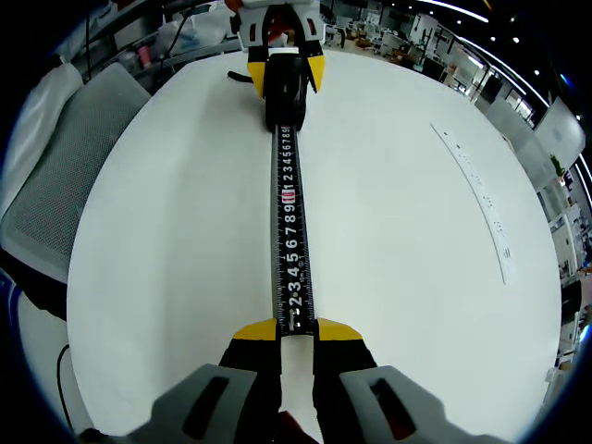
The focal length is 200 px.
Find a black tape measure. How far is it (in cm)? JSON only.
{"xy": [292, 286], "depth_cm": 12.1}
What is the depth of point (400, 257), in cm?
15.5
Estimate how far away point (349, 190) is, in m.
0.180
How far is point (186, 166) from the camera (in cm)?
18.1
